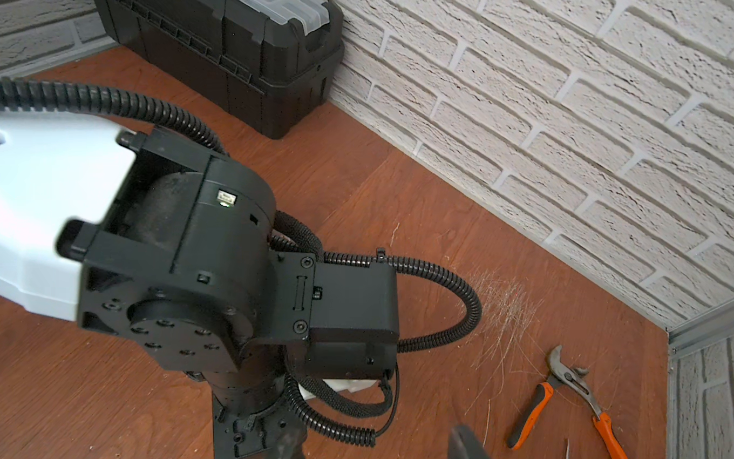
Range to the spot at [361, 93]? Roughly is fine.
I'd estimate 75 centimetres.
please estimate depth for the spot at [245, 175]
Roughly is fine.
The depth is 17 centimetres.
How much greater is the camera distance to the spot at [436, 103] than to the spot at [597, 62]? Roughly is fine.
Depth difference is 17 centimetres.
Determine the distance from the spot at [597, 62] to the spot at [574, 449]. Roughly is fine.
My estimate is 50 centimetres.
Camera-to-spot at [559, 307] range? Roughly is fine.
I'd estimate 60 centimetres.
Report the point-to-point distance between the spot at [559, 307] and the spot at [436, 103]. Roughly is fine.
About 40 centimetres.
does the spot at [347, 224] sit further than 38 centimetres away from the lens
Yep
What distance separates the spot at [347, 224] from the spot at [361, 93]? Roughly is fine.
Close to 30 centimetres.
